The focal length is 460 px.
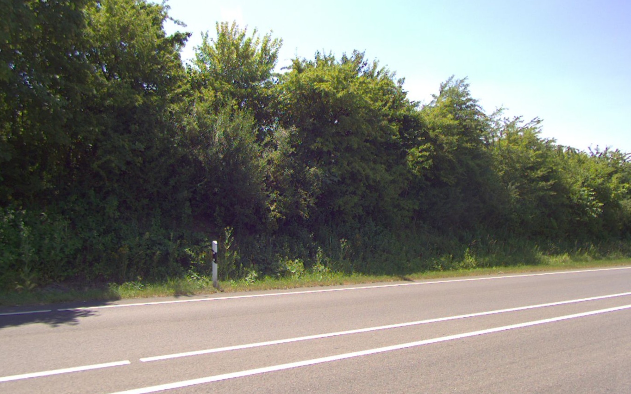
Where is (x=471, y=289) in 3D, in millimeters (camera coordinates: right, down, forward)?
(3676, 2130, 11097)

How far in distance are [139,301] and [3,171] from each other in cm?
762

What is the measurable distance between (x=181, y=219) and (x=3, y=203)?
4901 mm

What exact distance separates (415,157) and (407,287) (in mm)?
9827

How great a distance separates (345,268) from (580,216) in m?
21.2

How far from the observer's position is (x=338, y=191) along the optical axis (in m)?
18.0

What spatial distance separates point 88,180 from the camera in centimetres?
1286

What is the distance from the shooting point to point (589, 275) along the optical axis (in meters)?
15.4

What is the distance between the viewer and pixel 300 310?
774cm

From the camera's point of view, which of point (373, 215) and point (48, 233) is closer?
point (48, 233)

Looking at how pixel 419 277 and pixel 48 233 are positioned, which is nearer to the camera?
pixel 48 233

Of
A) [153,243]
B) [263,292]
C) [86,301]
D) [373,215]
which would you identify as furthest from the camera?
[373,215]

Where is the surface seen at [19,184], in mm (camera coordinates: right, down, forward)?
(-8131, -347, 11936)

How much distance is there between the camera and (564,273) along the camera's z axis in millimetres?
15429

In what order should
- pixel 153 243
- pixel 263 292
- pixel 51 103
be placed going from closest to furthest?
1. pixel 263 292
2. pixel 51 103
3. pixel 153 243

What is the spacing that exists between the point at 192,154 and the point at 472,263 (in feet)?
38.3

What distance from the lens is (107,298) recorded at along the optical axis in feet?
27.3

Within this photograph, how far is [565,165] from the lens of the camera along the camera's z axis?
32.0 meters

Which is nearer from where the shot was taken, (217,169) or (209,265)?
(209,265)

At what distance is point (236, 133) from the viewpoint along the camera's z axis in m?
14.2

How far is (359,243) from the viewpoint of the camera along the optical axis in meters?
17.0

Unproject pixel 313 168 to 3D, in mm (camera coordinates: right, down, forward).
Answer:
(-102, -910, 15464)

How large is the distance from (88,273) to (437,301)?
8.35 m
